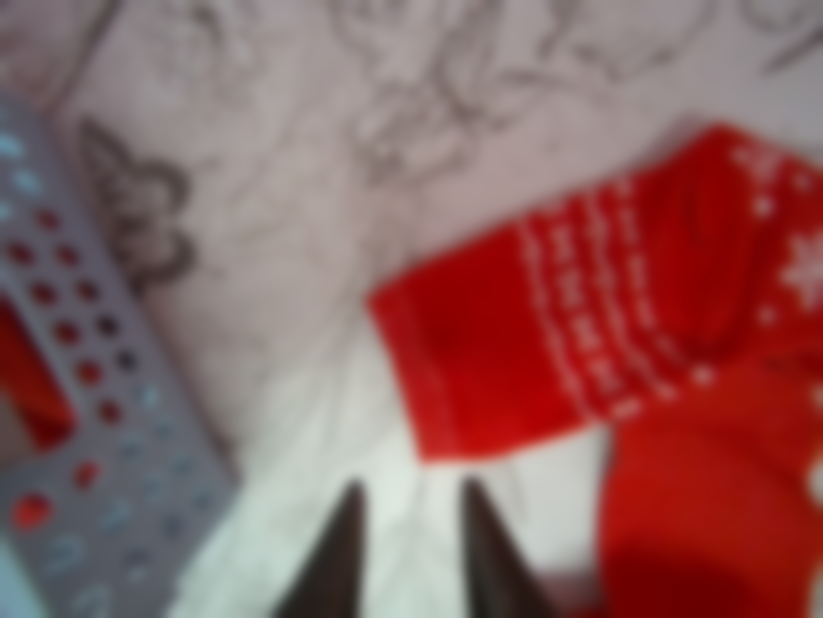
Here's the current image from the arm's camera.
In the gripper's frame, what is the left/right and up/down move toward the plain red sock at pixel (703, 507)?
4.6 inches right, 1.7 inches down
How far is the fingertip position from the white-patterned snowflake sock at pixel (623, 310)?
4.0 inches
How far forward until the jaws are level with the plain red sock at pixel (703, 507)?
1.2 inches
